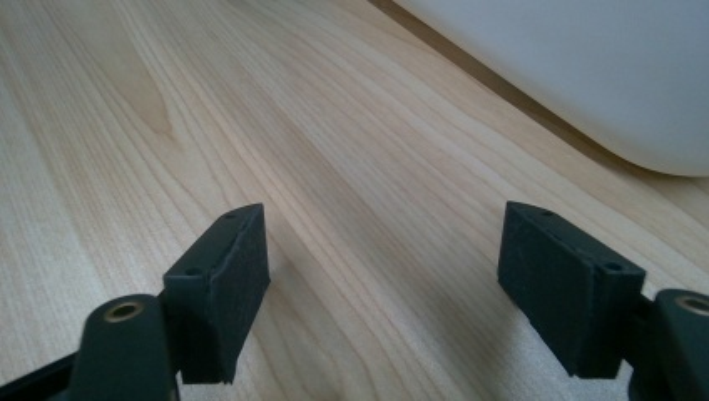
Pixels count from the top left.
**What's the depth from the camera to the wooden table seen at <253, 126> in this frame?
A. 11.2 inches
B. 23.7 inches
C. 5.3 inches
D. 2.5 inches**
C. 5.3 inches

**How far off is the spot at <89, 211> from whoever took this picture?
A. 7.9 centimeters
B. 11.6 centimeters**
B. 11.6 centimeters

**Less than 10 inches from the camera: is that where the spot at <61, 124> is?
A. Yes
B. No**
A. Yes

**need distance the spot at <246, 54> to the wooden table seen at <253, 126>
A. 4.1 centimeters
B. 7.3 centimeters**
A. 4.1 centimeters

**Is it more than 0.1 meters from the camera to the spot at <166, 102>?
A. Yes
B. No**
A. Yes

